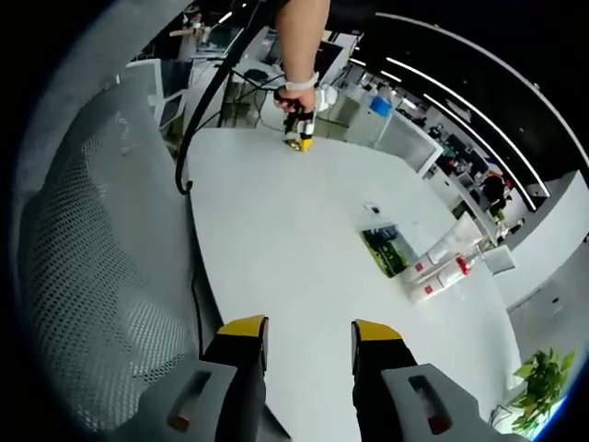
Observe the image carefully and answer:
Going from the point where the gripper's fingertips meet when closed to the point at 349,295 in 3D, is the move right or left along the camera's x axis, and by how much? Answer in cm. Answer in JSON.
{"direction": "right", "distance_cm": 5.4}

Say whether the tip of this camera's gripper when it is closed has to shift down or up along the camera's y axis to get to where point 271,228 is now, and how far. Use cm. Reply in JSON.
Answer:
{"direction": "up", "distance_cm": 5.8}

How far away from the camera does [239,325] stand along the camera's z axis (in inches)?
3.63

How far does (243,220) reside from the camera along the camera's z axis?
11.70 inches

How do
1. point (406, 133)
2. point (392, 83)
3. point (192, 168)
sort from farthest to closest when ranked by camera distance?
1. point (392, 83)
2. point (406, 133)
3. point (192, 168)

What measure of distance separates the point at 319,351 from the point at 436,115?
6150 mm

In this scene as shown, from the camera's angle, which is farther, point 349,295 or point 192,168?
point 192,168

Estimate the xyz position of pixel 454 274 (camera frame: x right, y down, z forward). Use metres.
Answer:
(0.256, 0.077, 0.262)

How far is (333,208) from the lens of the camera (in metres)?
0.410

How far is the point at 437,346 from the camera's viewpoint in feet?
0.924

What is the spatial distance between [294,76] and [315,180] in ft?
0.810

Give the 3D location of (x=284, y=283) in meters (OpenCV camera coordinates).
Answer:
(-0.030, 0.072, 0.259)

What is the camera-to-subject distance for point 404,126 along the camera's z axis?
1.012 metres

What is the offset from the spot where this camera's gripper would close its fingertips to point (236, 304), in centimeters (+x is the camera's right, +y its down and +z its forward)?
(-9.6, 3.4, 8.6)

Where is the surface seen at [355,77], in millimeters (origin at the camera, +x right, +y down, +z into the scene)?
(1323, -4152, 3978)

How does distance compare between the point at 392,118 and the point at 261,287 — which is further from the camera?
the point at 392,118

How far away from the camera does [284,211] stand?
1.139 ft

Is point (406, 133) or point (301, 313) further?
point (406, 133)

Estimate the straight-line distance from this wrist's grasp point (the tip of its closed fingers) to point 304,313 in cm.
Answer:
12.7

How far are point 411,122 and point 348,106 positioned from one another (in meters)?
2.788

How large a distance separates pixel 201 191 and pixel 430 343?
51.8cm

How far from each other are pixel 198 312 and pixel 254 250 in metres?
0.120

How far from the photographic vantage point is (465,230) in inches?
10.59

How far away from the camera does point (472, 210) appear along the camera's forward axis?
5.805 ft

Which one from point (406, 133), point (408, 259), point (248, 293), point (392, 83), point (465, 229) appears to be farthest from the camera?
point (392, 83)

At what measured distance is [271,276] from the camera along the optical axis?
25.7cm

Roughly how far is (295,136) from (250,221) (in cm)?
40.4
